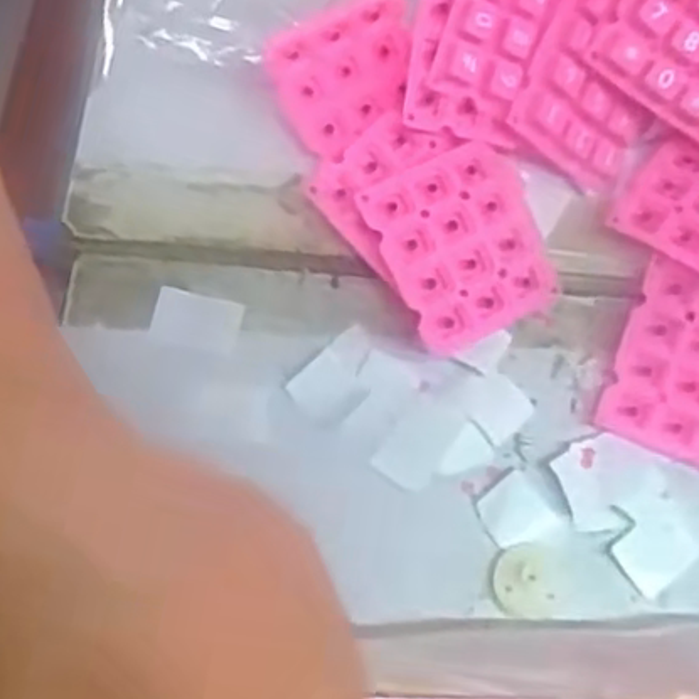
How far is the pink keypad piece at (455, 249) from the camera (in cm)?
33.2
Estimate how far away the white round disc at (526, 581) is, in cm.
31.8
